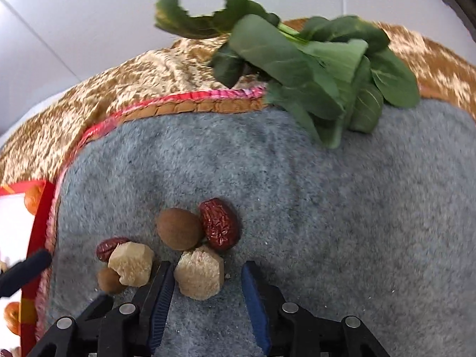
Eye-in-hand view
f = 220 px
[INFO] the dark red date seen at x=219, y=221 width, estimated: 19 mm
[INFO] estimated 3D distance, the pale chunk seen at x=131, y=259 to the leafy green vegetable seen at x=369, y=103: 171 mm
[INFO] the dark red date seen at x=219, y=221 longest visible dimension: 29 mm
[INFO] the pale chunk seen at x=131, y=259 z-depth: 118 mm
